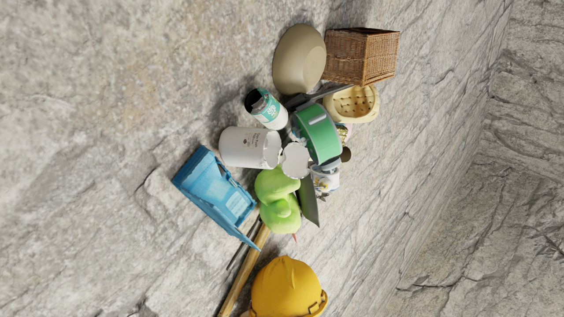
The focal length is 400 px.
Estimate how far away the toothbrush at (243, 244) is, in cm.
96.1
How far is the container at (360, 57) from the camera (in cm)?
95.7
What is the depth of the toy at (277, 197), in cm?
90.5
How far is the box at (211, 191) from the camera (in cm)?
77.1
